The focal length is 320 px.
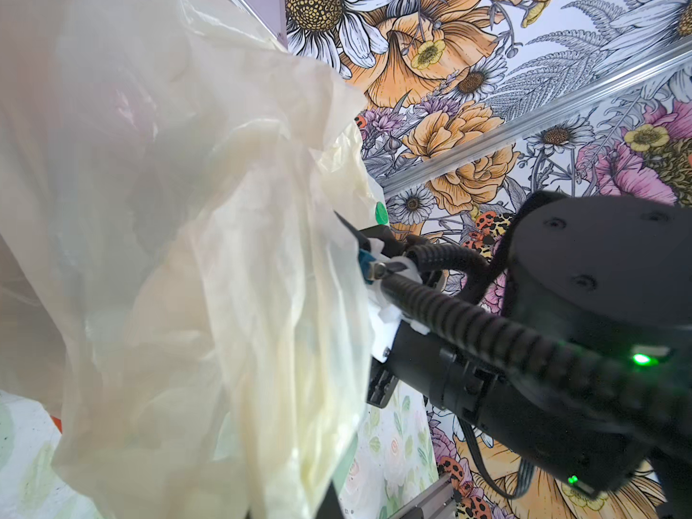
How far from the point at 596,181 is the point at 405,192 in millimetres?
443

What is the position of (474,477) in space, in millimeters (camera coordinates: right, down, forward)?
(281, 459, 792)

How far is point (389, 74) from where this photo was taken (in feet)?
2.268

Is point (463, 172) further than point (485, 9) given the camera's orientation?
Yes

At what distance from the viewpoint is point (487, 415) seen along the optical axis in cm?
17.1

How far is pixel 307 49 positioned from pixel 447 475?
3.015 feet

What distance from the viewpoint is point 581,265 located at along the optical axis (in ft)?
0.361

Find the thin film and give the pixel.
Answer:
[196, 272]

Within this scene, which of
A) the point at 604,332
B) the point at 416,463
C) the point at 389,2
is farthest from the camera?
the point at 416,463

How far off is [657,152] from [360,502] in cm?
86.6

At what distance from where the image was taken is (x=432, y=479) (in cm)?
72.8

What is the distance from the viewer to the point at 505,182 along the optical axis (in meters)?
0.904

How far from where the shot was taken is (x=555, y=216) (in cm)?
12.6

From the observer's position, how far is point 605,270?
0.352 ft

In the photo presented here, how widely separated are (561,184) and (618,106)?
0.619 feet

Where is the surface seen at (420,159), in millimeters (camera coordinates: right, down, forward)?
(208, -275, 982)

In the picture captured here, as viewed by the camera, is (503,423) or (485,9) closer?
(503,423)

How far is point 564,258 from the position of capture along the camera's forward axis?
113 millimetres
